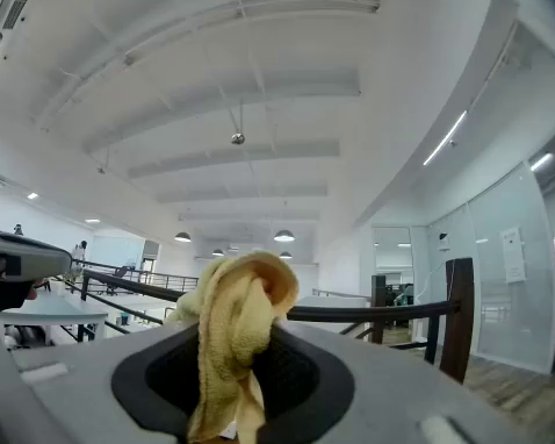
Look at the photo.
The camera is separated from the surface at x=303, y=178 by 174.8in.
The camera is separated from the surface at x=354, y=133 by 103.9in.
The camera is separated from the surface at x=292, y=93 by 88.0in.
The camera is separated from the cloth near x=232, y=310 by 3.3in.
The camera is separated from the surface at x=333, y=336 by 2.9in.
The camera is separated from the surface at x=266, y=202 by 210.4in.
